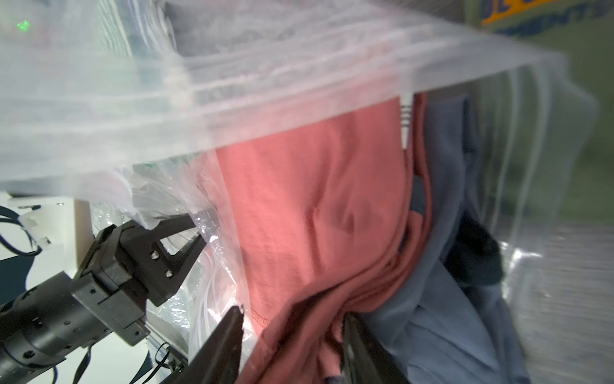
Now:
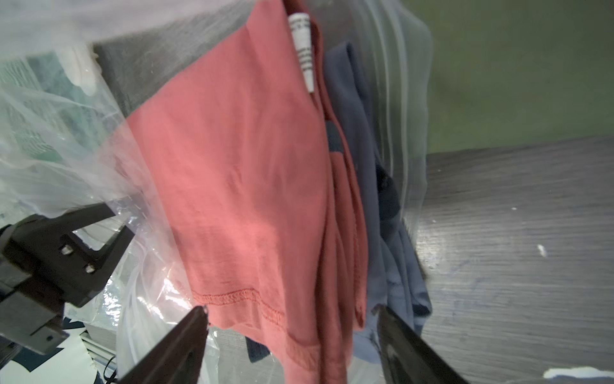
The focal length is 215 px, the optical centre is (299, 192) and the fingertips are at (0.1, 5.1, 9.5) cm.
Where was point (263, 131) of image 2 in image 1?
[346, 177]
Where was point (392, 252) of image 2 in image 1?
[486, 324]
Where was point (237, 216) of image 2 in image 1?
[308, 249]
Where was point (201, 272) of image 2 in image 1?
[265, 295]
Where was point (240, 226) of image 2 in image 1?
[309, 258]
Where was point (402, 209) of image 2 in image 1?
[505, 276]
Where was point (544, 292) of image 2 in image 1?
out of view
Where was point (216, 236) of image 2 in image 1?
[284, 263]
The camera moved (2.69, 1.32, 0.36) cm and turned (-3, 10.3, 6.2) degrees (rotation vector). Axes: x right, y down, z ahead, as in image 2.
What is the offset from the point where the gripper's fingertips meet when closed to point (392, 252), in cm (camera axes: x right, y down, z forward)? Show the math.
In image 1: (486, 324)
Lens distortion: small
Corrected for the turn = (486, 324) rotated by (3, -10.3, -6.2) degrees = (433, 278)
Parallax in x = 433 - 392 = 41 px
Pixels from centre = 433 - 299 = 134 px
Depth = (focal length · move right - pixels from centre · move ahead) / parallax = (215 · 2.69 - 134 · 0.36) / 41 = (578.35 - 48.24) / 41 = 530.11 / 41 = 12.9 cm
Right of the camera ≈ 5.6 cm
Down from the camera ≈ 3.3 cm
Offset = (right, down, depth) - fingertips = (5.6, 3.3, 12.9) - (0.1, 5.1, 9.5) = (5.5, -1.8, 3.4) cm
Is that point where the fingertips would close? no
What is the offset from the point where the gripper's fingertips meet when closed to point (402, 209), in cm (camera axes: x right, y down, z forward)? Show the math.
In image 1: (505, 276)
Lens distortion: small
Corrected for the turn = (505, 276) rotated by (3, -10.3, -6.2) degrees = (445, 236)
Parallax in x = 445 - 402 = 43 px
Pixels from centre = 445 - 299 = 146 px
Depth = (focal length · move right - pixels from centre · move ahead) / parallax = (215 · 2.69 - 146 · 0.36) / 43 = (578.35 - 52.56) / 43 = 525.79 / 43 = 12.2 cm
Right of the camera = (x - centre x) · depth / focal length = (402 - 299) · 12.2 / 215 = 5.8 cm
Down from the camera = (y - centre y) · depth / focal length = (209 - 192) · 12.2 / 215 = 1.0 cm
Offset = (right, down, depth) - fingertips = (5.8, 1.0, 12.2) - (0.1, 5.1, 9.5) = (5.7, -4.1, 2.7) cm
Is that point where the fingertips would close? no
